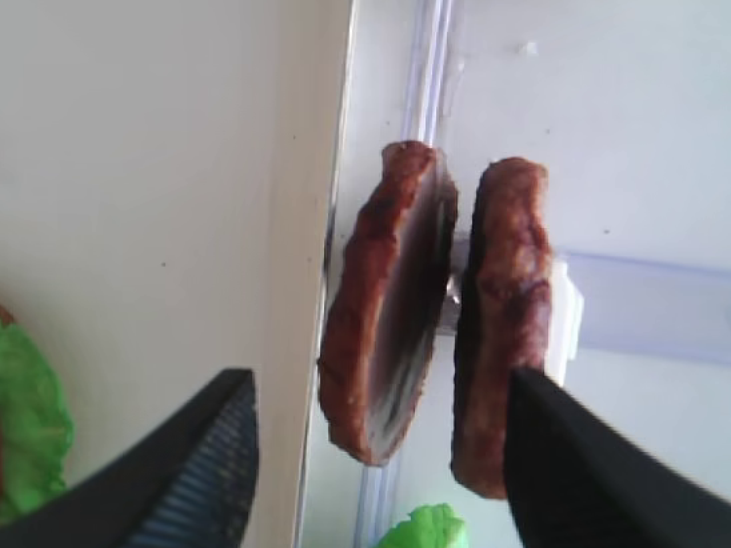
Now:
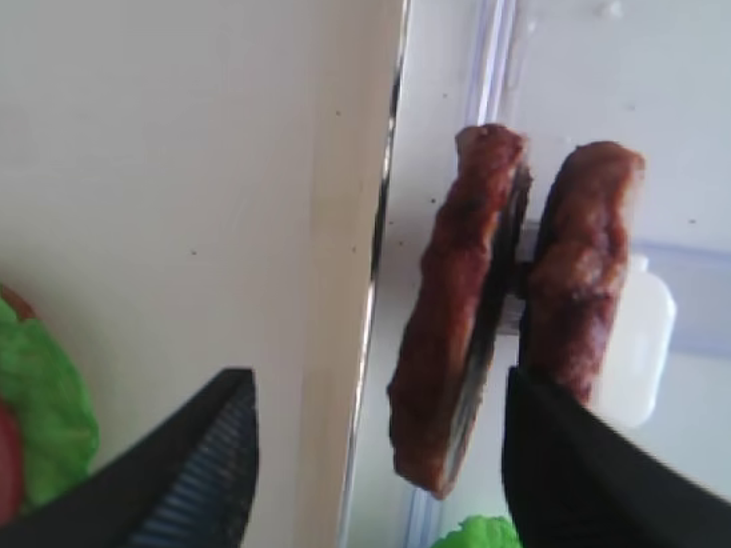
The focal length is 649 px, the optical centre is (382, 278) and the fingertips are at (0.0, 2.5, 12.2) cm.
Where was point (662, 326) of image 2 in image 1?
[574, 317]
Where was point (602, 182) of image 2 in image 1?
[516, 190]
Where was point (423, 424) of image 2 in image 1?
[344, 388]
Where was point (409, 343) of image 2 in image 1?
[332, 318]
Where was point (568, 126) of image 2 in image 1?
[493, 145]
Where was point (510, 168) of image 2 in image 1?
[420, 174]
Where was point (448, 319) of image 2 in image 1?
[363, 297]
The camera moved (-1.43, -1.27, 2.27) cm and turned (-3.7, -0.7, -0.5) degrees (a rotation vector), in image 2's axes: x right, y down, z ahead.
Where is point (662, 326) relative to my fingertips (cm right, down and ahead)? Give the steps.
Match in image 1: (574, 317)
Lens distortion: small
With the camera's turn undone = (574, 317) rotated by (3.7, 0.7, 0.5) degrees = (582, 277)
Parallax in x = 582 - 662 = -80 px
Pixels from centre = 582 - 382 = 200 px
Depth = (focal length * move right - pixels from centre * move ahead) / parallax = (649 * (-1.43) - 200 * 2.27) / (-80) = (-928.07 - 454) / (-80) = -1382.07 / (-80) = 17.3 cm
Right of the camera = (x - centre x) * depth / focal length = (662 - 382) * 17.3 / 649 = 7.5 cm
Down from the camera = (y - centre y) * depth / focal length = (326 - 278) * 17.3 / 649 = 1.3 cm
From the fingertips = (right, down, depth) - fingertips = (7.5, 1.3, 17.3) - (0.0, 2.5, 12.2) = (7.5, -1.2, 5.1) cm
Between the fingers? no
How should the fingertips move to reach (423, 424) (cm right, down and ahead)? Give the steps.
Match in image 1: (344, 388)
Lens distortion: small
With the camera's turn undone = (344, 388) rotated by (3.7, 0.7, 0.5) degrees = (351, 345)
Parallax in y = 345 - 424 = -79 px
Pixels from centre = 345 - 278 = 67 px
Depth = (focal length * move down - pixels from centre * move ahead) / parallax = (649 * (-1.27) - 67 * 2.27) / (-79) = (-824.23 - 152.09) / (-79) = -976.32 / (-79) = 12.4 cm
Right of the camera = (x - centre x) * depth / focal length = (423 - 382) * 12.4 / 649 = 0.8 cm
Down from the camera = (y - centre y) * depth / focal length = (424 - 278) * 12.4 / 649 = 2.8 cm
From the fingertips = (right, down, depth) - fingertips = (0.8, 2.8, 12.4) - (0.0, 2.5, 12.2) = (0.8, 0.3, 0.2) cm
Between the fingers? yes
